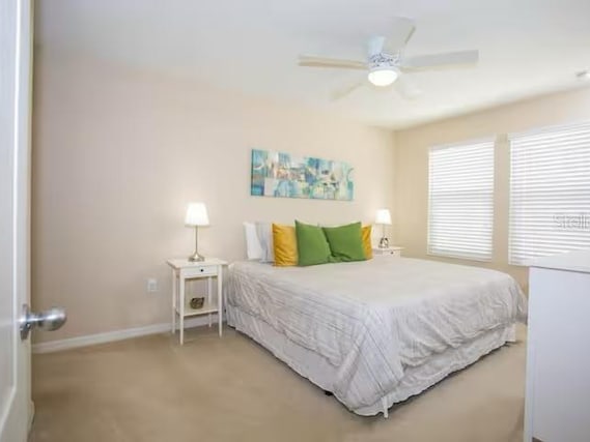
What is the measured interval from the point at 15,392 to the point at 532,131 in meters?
4.49

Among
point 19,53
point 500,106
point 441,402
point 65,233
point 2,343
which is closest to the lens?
point 2,343

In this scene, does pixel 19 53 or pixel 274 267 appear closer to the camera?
pixel 19 53

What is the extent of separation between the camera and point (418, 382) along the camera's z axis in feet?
6.88

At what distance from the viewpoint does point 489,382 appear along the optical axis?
2246 mm

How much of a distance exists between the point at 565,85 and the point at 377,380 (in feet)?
11.3

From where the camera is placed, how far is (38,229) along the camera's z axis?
2827 mm

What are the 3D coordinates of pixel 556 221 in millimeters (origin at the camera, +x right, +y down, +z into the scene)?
(2747, 0, 3450)

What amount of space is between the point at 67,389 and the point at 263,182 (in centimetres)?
252

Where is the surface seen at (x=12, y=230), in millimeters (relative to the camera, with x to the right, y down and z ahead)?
(-520, 17, 650)

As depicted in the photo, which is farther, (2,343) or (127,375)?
(127,375)

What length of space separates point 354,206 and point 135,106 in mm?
2919

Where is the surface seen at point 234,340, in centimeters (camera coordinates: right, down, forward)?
(-54, 108, 311)

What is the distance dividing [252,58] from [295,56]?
365mm

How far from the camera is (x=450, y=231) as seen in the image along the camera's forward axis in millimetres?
4508

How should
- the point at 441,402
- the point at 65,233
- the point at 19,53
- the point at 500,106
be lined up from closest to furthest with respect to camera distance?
the point at 19,53, the point at 441,402, the point at 65,233, the point at 500,106

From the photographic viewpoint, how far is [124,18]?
2378 millimetres

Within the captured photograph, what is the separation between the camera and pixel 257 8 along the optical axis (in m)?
2.21

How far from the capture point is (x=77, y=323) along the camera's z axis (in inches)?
118

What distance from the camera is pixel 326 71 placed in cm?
312

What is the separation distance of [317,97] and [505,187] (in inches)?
95.4

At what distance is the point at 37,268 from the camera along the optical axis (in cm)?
284
